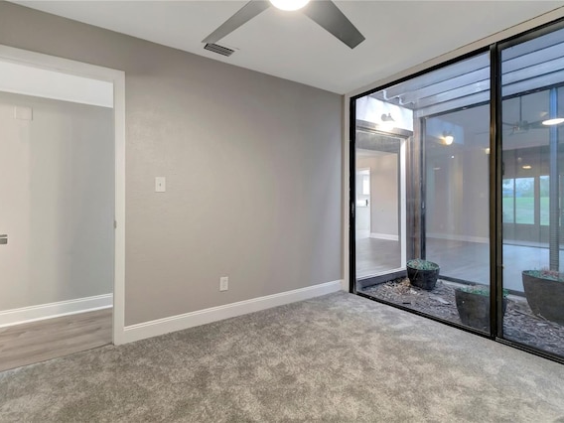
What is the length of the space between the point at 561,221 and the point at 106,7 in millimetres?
3632

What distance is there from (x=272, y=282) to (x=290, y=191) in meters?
1.04

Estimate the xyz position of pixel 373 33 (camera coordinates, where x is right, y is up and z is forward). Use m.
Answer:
(0.75, 1.45, 2.37)

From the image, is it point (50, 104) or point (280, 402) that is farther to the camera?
point (50, 104)

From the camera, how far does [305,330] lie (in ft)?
8.60

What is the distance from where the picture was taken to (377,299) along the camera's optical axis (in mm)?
3432

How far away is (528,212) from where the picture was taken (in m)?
2.32

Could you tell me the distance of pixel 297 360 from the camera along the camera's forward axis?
2.11 m

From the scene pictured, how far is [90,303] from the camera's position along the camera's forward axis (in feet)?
10.5

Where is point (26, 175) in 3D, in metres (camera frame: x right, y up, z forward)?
(-2.56, 0.36, 2.90)

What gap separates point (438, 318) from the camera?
9.45 feet

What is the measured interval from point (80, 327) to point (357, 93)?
3.93 m

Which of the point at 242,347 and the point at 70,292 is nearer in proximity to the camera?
the point at 242,347

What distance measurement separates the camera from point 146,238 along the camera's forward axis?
2.47m

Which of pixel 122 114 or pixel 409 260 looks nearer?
pixel 122 114

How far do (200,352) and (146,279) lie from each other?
2.54ft

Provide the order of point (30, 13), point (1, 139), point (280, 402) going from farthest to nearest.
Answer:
point (1, 139)
point (30, 13)
point (280, 402)

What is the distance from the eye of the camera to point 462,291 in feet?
9.53

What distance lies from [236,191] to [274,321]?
133cm

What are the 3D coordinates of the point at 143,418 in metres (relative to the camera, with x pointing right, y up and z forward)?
(-0.74, -1.10, 1.54)

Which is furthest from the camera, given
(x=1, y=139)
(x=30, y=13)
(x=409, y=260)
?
(x=409, y=260)

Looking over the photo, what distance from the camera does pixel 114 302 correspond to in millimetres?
2346

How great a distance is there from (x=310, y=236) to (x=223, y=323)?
138cm
